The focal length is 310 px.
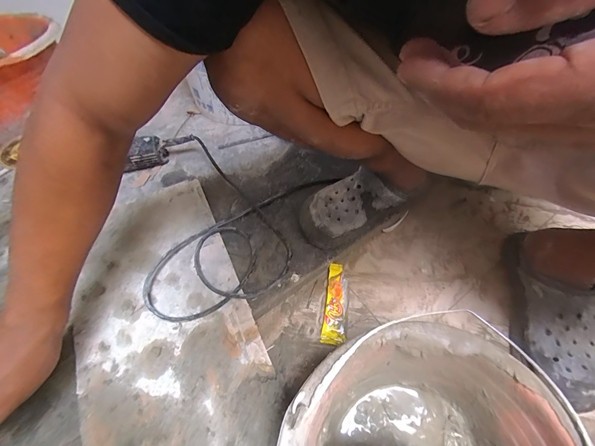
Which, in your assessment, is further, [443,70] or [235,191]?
[235,191]

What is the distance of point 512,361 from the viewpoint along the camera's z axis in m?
0.282

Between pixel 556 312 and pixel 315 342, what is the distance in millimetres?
320

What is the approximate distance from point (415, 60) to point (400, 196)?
15.15 inches

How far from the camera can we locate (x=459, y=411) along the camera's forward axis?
0.347 metres

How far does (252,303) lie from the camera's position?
457 mm

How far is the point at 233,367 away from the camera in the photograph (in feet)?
1.309

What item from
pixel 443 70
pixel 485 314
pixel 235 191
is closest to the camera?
pixel 443 70

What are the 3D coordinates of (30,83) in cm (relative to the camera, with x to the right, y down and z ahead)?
(-49.4, -25.8, 56.5)

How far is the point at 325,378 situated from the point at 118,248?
15.94 inches

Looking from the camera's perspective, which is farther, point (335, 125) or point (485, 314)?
point (485, 314)

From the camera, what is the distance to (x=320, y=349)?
1.460 feet

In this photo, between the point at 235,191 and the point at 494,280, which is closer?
the point at 494,280

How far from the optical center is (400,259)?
0.523m

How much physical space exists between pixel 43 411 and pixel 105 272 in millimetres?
188

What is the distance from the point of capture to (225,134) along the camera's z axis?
69.5 centimetres

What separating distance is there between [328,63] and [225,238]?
35.6 cm

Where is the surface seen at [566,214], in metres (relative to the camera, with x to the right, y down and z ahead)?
(0.498, -0.016, 0.565)

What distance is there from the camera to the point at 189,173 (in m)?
0.627

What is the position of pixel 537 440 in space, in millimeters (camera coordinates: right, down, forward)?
(217, 196, 276)

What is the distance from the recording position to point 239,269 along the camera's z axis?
501mm

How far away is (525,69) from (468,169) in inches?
11.73

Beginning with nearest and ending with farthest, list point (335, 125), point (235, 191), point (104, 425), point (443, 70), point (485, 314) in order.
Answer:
point (443, 70) < point (335, 125) < point (104, 425) < point (485, 314) < point (235, 191)
